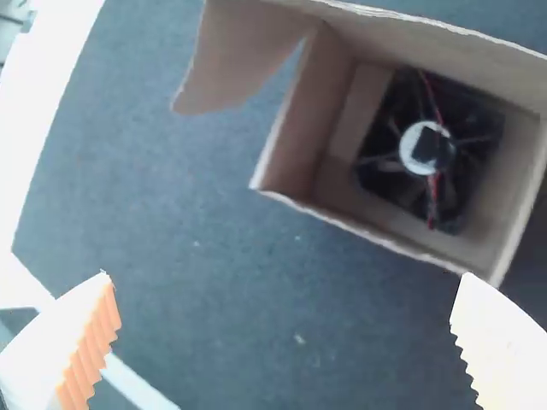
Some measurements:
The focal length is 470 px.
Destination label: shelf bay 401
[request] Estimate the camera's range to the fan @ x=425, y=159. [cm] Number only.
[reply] 31.5
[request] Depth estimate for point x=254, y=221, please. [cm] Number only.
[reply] 40.4
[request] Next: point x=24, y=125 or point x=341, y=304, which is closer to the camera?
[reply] point x=341, y=304
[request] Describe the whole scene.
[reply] An open cardboard box sits on a dark bluish-grey surface, with a black fan inside it. Pale gripper fingers reach in from the lower left and lower right, and white strips cross the left side of the view.
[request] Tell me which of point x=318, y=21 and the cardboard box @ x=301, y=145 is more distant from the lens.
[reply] cardboard box @ x=301, y=145
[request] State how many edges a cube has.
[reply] A cube has 12 edges.
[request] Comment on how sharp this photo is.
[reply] The photo is rather soft and blurry, with little fine detail.
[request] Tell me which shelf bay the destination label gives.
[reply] Shelf bay 401
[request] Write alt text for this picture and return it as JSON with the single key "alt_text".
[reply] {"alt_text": "A black fan inside an open cardboard box on a dark surface, seen between two pale gripper fingers"}
